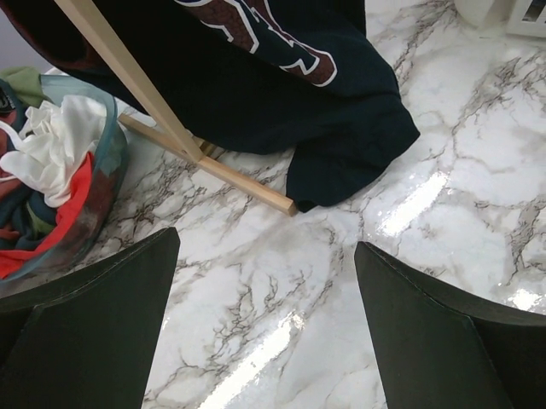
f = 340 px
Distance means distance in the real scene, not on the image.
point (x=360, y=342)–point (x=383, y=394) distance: 4.4 centimetres.
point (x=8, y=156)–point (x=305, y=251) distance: 31.5 centimetres.
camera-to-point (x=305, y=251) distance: 34.7 centimetres.
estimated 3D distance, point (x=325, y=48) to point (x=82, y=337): 30.4 centimetres.
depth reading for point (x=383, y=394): 28.4 centimetres.
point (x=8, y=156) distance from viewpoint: 33.1 centimetres.
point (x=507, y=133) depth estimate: 35.8 centimetres.
